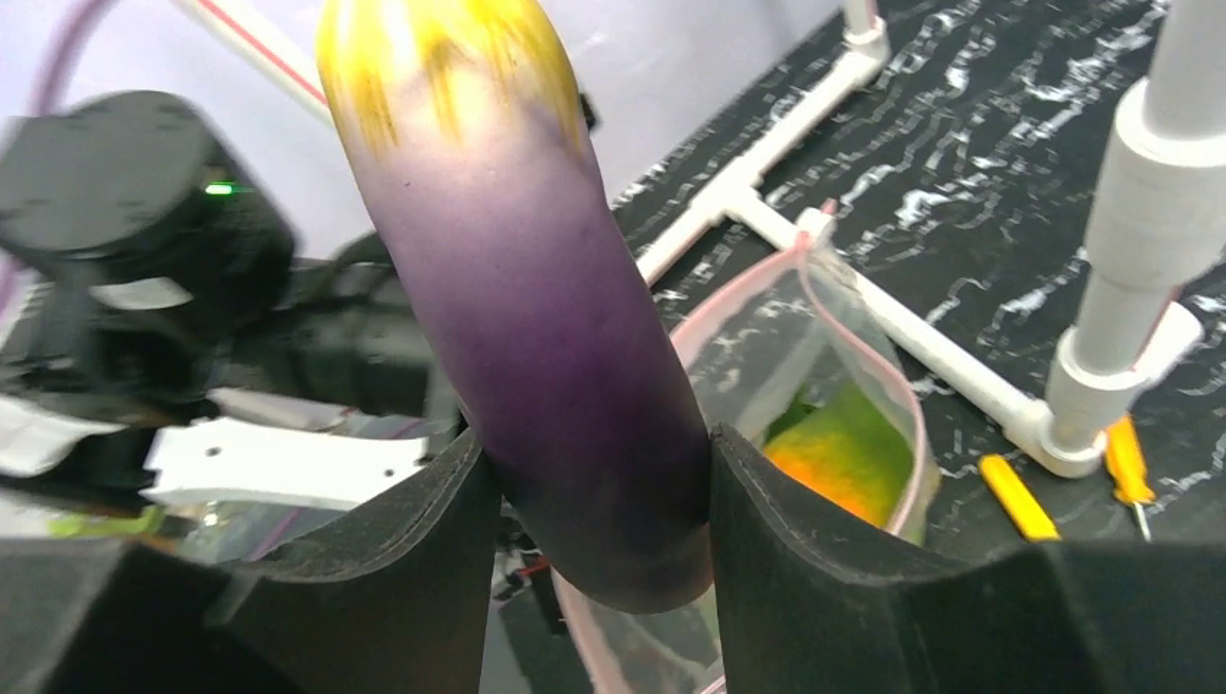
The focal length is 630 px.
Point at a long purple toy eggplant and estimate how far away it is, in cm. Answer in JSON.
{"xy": [444, 71], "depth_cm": 7.4}
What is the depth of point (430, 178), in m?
0.079
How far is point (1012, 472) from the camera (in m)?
0.408
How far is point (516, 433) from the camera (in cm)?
10.4
